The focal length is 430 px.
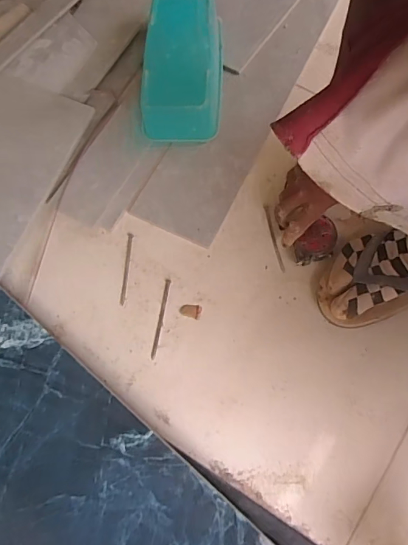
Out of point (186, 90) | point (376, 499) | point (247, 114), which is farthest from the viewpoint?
point (247, 114)

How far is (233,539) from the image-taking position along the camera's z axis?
1.630 feet

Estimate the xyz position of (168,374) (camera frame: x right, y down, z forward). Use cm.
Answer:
(-4.6, 13.3, 59.2)

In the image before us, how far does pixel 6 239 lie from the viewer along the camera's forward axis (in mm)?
647

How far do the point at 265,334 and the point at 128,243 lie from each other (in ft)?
0.80

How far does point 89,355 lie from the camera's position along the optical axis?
61.1cm

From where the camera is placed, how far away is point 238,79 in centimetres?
70.6

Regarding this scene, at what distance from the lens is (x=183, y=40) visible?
0.64 meters

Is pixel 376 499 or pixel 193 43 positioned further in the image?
pixel 193 43

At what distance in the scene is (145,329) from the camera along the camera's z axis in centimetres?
60.9

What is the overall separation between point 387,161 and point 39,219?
1.886 feet

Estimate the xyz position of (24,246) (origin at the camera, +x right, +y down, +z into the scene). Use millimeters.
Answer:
(-266, -42, 649)

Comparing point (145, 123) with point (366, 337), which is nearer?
point (366, 337)

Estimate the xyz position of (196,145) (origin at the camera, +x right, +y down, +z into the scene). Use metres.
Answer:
(-0.012, -0.206, 0.669)

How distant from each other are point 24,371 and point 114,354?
11.0 centimetres

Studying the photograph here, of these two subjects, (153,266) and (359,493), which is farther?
(153,266)

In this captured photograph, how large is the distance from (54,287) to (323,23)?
654 millimetres

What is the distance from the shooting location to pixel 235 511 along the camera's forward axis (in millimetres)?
503

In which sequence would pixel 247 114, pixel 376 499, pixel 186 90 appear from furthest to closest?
pixel 247 114
pixel 186 90
pixel 376 499

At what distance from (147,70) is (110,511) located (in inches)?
22.90

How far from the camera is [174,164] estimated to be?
0.67 meters

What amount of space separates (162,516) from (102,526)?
0.07 meters

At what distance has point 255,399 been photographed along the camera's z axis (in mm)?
576
